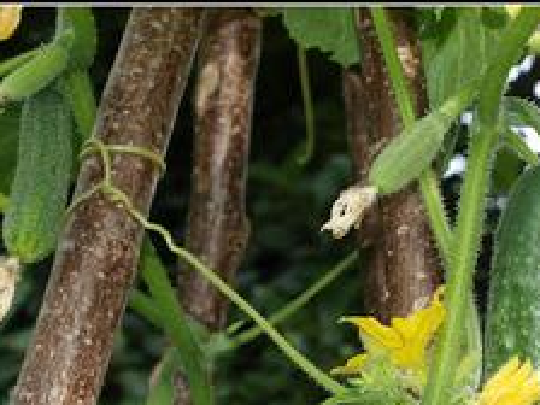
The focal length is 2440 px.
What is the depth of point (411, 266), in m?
0.79
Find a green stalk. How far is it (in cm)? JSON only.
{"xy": [459, 307], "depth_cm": 71.8}
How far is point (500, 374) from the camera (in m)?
0.72
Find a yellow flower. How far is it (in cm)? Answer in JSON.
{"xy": [398, 336], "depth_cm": 71.9}
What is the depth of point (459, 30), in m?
0.79
